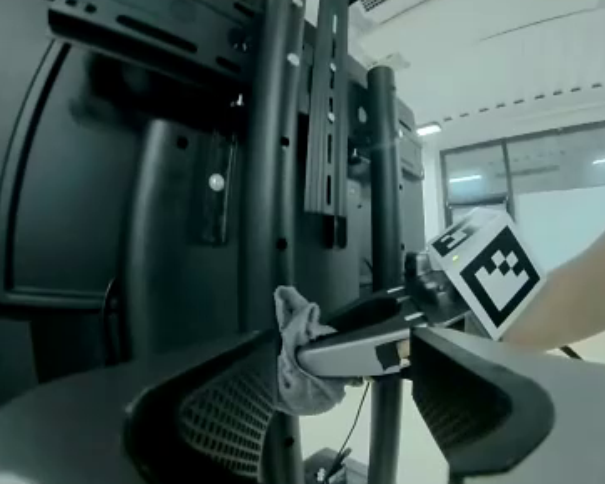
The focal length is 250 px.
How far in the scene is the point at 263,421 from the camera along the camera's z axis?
0.293ft

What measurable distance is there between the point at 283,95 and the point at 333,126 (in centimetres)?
12.7

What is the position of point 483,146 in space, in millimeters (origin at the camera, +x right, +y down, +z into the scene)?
(2642, -1379, 2943)

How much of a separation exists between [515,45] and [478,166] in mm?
1929

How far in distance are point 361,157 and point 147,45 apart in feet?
1.077

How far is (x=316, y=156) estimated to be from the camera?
0.998 ft

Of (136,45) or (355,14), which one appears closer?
(136,45)

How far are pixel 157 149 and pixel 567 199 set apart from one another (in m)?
3.994

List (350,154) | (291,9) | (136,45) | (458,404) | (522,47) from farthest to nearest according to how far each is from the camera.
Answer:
(522,47) → (350,154) → (291,9) → (136,45) → (458,404)

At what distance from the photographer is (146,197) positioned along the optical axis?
0.794ft

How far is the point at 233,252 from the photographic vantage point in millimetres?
291

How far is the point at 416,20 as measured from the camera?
3.701 feet

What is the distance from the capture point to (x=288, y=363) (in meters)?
0.189

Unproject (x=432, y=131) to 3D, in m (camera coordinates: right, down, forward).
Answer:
(1.438, -1.243, 2.417)

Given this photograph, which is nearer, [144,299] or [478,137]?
[144,299]

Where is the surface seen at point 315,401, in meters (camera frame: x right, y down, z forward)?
(0.007, 0.127, 0.188)

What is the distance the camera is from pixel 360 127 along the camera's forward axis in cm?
37.4

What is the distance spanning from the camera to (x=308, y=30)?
31.5cm

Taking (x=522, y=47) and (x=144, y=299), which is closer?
(x=144, y=299)

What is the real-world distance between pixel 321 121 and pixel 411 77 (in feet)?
8.712

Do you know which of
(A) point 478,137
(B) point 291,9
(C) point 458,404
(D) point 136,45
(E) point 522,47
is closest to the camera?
(C) point 458,404

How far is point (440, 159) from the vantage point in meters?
3.367

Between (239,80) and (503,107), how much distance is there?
3716 mm
